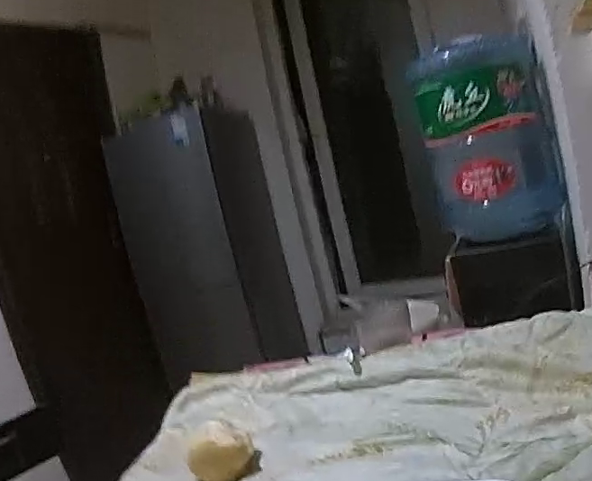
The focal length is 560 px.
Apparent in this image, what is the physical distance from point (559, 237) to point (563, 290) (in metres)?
0.101

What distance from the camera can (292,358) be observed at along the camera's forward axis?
2.563 m

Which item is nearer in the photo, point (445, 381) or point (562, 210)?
point (445, 381)

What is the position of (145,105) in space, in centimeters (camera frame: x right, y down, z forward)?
(-70.3, -63.0, 244.3)

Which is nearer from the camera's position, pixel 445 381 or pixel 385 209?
pixel 445 381

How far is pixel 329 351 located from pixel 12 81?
6.150ft

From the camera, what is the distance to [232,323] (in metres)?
2.266

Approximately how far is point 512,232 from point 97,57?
2.123 m

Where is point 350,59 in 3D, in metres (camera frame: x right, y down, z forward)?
(0.241, -0.939, 2.758)

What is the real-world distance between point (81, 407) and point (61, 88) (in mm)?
1285

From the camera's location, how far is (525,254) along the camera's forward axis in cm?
96.0

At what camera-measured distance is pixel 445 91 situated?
96.5cm

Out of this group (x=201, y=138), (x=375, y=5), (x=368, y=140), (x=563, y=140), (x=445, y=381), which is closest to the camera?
(x=445, y=381)

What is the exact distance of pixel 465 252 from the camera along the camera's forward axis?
39.77 inches

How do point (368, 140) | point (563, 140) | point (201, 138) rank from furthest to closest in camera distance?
point (368, 140)
point (201, 138)
point (563, 140)

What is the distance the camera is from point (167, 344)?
2.396m

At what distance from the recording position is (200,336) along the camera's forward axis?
7.649 ft

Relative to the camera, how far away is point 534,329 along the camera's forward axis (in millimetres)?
687

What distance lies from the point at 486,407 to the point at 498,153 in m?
0.506

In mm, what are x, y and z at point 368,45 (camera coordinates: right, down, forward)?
(326, -1001, 2691)

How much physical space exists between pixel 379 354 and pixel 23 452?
64.8cm

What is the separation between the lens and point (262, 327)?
2332mm

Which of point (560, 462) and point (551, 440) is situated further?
point (551, 440)
